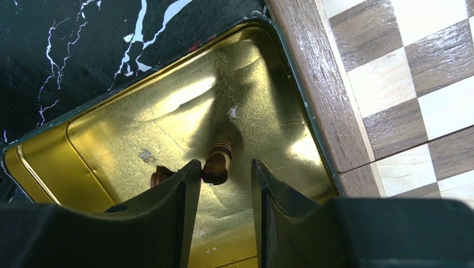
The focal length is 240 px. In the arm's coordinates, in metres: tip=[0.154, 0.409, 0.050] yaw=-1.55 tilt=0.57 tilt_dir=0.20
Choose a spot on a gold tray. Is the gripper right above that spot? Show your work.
Gold tray: pixel (83, 166)
Spot straight below the gripper: (224, 165)
Error right in the image ~ -0.116 m
Error up in the image ~ -0.017 m
Image right, in the arm's axes = (cos(yaw), sin(yaw)) = (cos(-1.55), sin(-1.55)) = (0.021, -1.000)
Image up, in the arm's axes = (-sin(yaw), cos(yaw)) = (1.000, 0.021)
Move = error right * image right + error up * image up = -0.116 * (0.021, -1.000) + (-0.017) * (1.000, 0.021) = (-0.019, 0.116) m
Target = tip + move = (0.154, 0.409) + (-0.019, 0.116) = (0.135, 0.525) m
Length of the move = sqrt((-0.019)**2 + 0.116**2) = 0.118 m
Lined up (within 0.02 m)? 0.118 >= 0.02, so no
